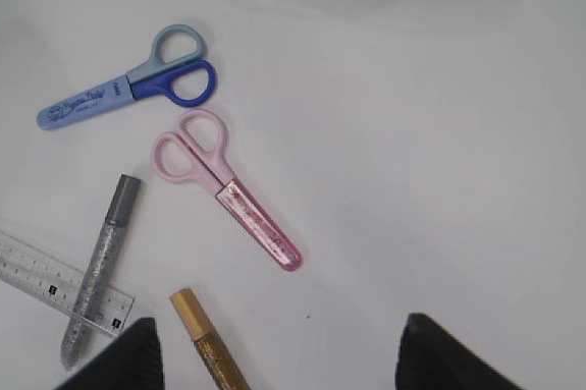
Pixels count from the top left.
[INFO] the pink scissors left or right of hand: left
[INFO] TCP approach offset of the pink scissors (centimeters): 20.9
